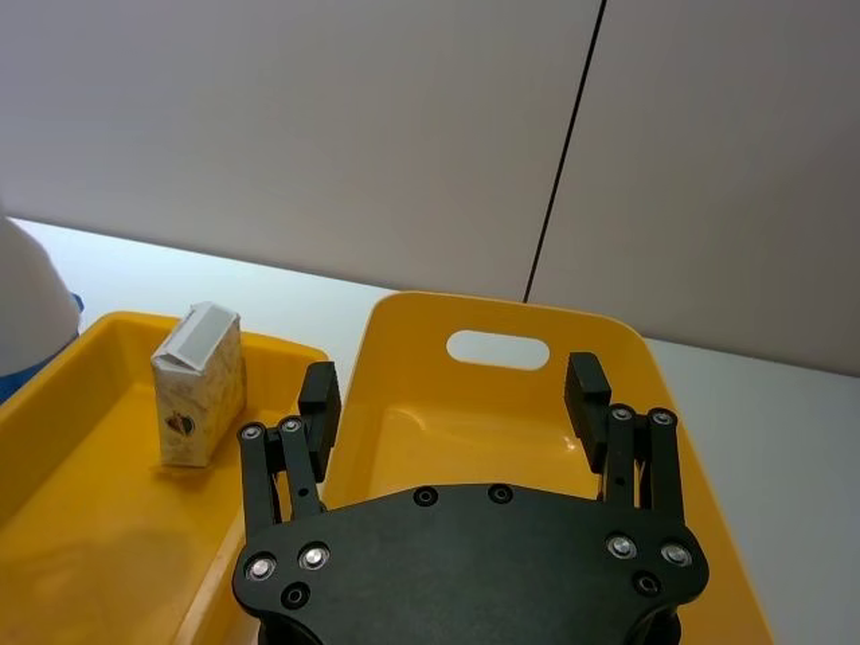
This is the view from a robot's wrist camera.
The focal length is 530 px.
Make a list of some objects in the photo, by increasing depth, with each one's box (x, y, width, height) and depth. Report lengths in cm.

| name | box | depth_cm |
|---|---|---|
| small beige carton | [152, 302, 94, 164] | 32.6 |
| yellow plastic tray | [0, 313, 325, 332] | 33.4 |
| yellow plastic tray | [325, 293, 448, 352] | 45.8 |

